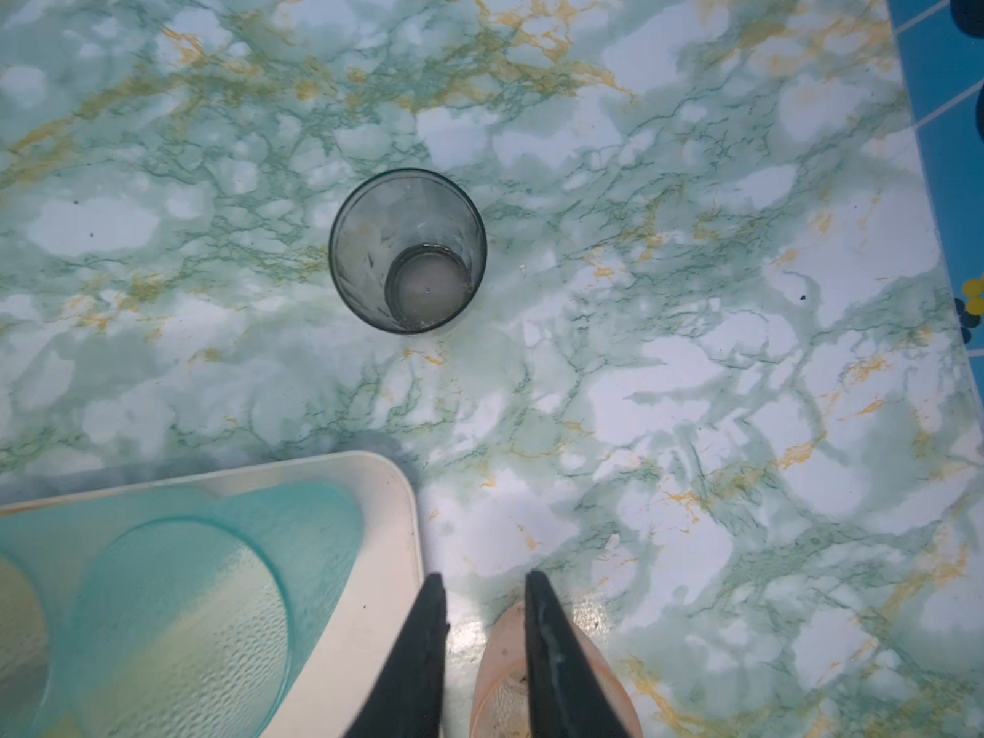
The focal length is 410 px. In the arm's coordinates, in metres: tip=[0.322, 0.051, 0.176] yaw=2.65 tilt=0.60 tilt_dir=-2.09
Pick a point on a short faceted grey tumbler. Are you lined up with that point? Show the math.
Short faceted grey tumbler: at (407, 252)
Spot straight below the gripper: (468, 485)
Offset right in the image ≈ -0.041 m
Offset up in the image ≈ 0.137 m
Image right, in the arm's axes = (cos(yaw), sin(yaw)) = (cos(2.65), sin(2.65)) = (-0.882, 0.472)
Image up, in the arm's axes = (-sin(yaw), cos(yaw)) = (-0.472, -0.882)
Move = offset right × image right + offset up × image up = -0.041 × (-0.882, 0.472) + 0.137 × (-0.472, -0.882) = (-0.029, -0.140) m
Goal = tip + move = (0.322, 0.051) + (-0.029, -0.140) = (0.293, -0.089) m
Distance to move = √((-0.029)² + (-0.140)²) = 0.143 m
Lined up (within 0.02 m)? 0.143 ≥ 0.02, so no
